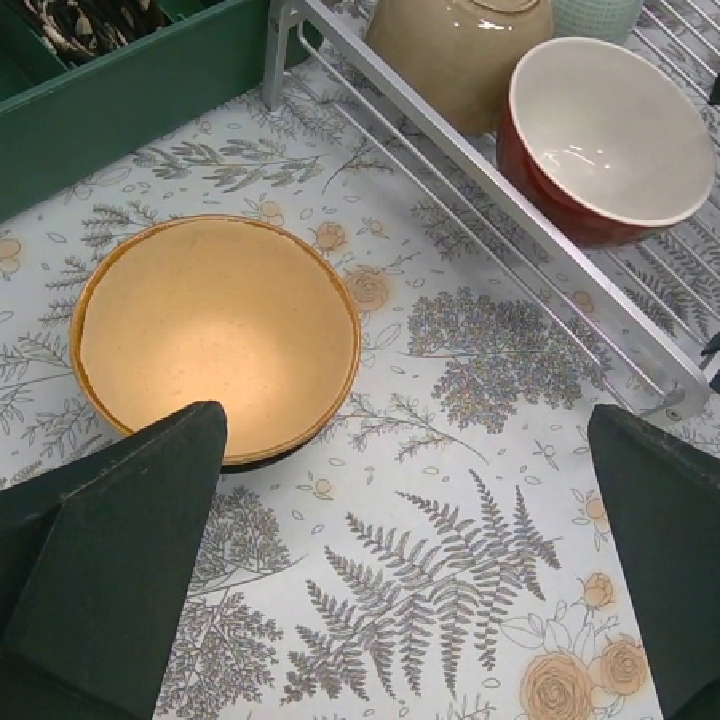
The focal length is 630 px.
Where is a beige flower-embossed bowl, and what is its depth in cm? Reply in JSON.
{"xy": [221, 308], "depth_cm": 30.6}
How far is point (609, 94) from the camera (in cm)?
34.1
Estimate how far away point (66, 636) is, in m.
0.083
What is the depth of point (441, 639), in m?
0.311
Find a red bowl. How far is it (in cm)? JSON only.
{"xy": [607, 146], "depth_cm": 34.9}
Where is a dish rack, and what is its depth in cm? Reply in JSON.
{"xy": [664, 308], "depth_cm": 41.3}
